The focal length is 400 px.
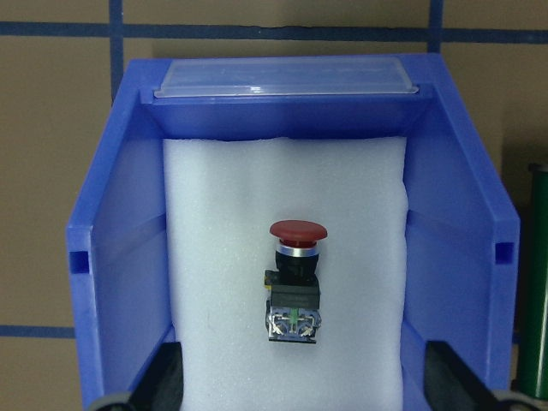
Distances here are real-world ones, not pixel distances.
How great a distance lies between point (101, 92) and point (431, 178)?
0.806 ft

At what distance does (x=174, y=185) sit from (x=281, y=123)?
0.087m

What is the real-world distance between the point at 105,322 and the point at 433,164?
0.198 meters

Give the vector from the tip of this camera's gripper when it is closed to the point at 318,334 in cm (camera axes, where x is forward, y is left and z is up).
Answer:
(13.5, -1.9, -3.7)

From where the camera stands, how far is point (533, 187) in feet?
0.830

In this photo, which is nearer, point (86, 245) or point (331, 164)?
point (86, 245)

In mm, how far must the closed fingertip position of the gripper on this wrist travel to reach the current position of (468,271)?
95

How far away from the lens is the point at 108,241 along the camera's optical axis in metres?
0.195

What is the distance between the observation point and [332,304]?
0.292 meters

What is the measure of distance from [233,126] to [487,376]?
20.1 cm

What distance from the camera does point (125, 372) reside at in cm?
21.2

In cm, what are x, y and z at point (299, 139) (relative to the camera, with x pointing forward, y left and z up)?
(27.8, -1.6, 4.8)

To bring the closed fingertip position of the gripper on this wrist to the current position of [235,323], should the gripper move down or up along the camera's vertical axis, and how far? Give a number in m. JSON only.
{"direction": "down", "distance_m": 0.029}

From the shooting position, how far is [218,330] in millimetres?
295

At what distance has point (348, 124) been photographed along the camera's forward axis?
265mm

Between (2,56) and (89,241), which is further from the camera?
(2,56)

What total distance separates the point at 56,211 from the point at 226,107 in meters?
0.172

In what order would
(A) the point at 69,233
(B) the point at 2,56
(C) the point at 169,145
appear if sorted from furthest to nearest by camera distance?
(B) the point at 2,56
(C) the point at 169,145
(A) the point at 69,233

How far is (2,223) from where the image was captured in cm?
31.5

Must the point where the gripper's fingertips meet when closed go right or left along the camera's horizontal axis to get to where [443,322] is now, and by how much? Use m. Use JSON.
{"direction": "right", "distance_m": 0.084}

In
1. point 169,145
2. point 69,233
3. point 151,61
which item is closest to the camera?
point 69,233

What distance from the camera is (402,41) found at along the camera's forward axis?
0.299 meters

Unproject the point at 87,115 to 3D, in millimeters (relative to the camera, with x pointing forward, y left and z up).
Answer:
(304, 145, 71)

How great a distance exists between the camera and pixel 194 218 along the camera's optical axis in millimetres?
284

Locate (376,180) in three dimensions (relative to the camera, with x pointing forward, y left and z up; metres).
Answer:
(0.280, -0.071, 0.019)

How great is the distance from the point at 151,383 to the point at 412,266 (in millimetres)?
207

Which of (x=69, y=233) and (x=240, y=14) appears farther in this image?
(x=240, y=14)
